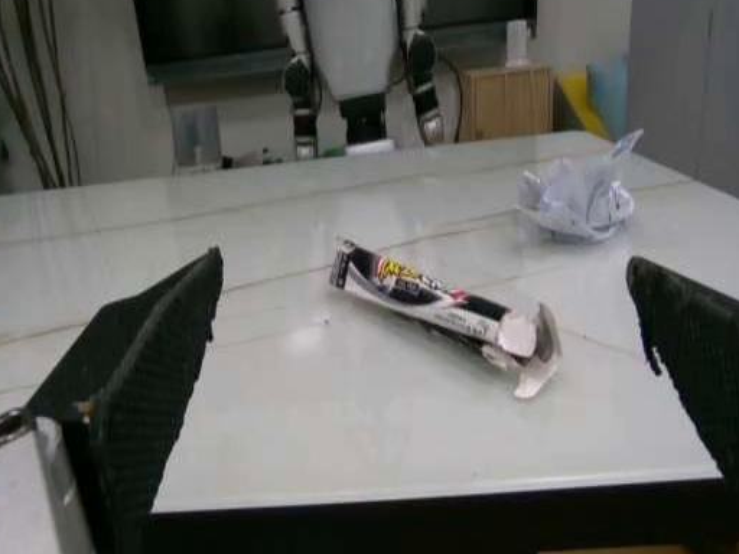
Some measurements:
How far is the point at (391, 505) from where the picture was taken? In millimeters, please. Leave out the unit.
239

distance from camera to the paper at (579, 199)? In millimeters, please. Leave out the unit.
445

farther from camera: the point at (337, 290) than the wrapper at (443, 315)?
yes

Does the gap between the lens and the point at (243, 22) exceed 1100 mm?
yes

Quick check: how far is the paper at (579, 199) from the wrapper at (443, 315)? In millimeters, please. Leave out the unit.
206

Give me the range from the camera to the point at (573, 515). In millimeters, please. Leave out the unit.
236

need distance the point at (337, 290) to the point at (243, 22)
In millimeters, please. Leave out the unit.
2165

Find the depth of the point at (124, 61). In millimeters, please. Leave out the unit.
2477

